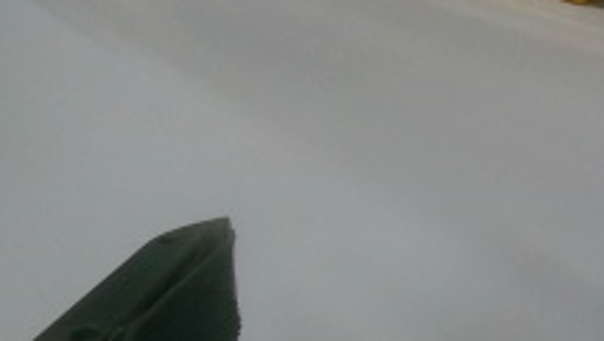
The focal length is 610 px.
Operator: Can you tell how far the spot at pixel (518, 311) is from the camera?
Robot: Roughly 14.7 cm from the viewpoint.
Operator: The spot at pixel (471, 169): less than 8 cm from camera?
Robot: no
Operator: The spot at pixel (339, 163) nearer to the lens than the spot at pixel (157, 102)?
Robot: yes
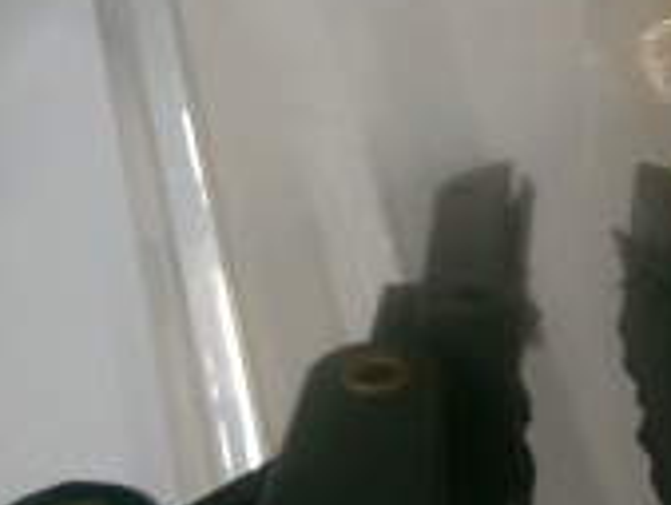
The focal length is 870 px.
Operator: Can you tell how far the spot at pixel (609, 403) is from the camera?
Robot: Roughly 17.8 cm from the viewpoint.
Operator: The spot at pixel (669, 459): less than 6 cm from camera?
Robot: no
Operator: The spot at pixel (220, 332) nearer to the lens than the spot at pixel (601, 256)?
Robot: yes
